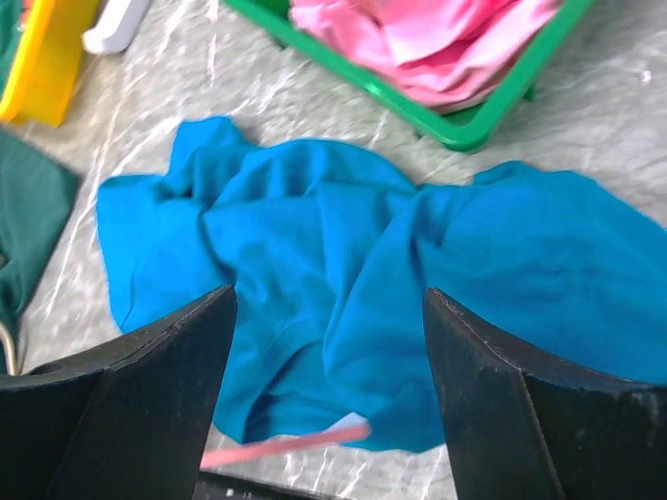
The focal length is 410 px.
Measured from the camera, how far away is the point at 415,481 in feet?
0.887

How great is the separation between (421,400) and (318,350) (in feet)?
0.255

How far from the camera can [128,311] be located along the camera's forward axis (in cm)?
30.8

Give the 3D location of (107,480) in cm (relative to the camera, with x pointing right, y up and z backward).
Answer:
(-4.3, -4.3, -7.4)

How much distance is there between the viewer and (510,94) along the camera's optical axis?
0.220 metres

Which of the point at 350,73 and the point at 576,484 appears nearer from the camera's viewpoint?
the point at 576,484

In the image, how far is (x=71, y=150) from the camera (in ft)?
1.470

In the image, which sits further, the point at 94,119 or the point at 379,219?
the point at 94,119

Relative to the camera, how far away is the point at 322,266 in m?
0.248

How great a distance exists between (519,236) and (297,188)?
14.3 cm

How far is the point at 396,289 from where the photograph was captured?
0.232 meters

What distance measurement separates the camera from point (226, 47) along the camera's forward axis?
1.254 ft

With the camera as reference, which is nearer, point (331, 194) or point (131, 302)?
point (331, 194)

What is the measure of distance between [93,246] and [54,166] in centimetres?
10.5

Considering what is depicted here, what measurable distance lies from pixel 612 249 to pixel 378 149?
0.168 meters

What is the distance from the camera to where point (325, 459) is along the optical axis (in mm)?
295

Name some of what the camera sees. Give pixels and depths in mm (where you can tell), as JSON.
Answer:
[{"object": "pink wire", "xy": [280, 446]}, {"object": "shirt", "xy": [366, 240], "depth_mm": 245}]

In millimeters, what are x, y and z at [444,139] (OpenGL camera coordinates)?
(58, 61, -230)
